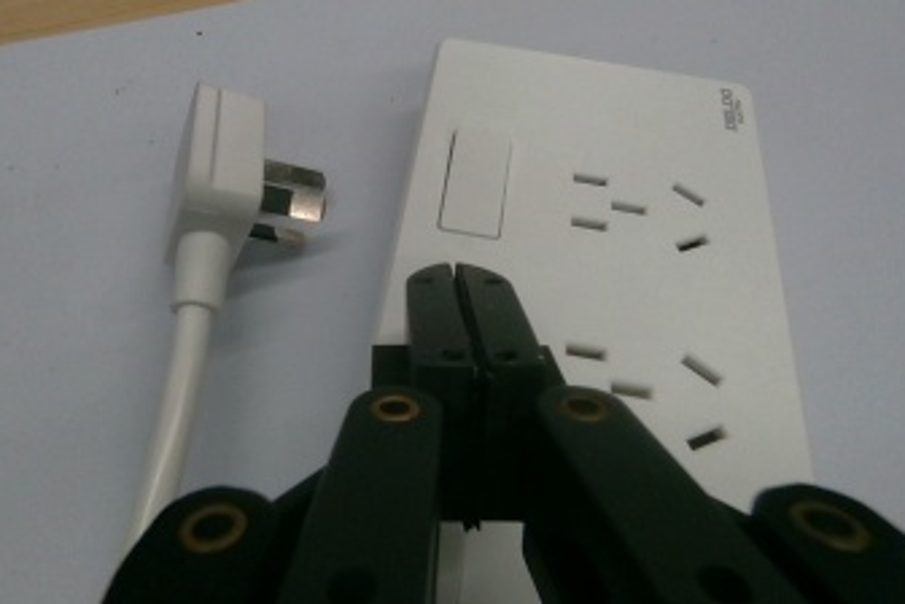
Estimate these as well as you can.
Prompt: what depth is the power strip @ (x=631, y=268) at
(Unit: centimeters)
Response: 13

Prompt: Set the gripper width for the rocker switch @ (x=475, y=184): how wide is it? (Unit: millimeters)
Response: 14

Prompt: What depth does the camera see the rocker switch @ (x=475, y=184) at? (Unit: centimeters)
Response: 13

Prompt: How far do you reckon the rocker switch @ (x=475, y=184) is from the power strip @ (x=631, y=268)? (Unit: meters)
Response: 0.04

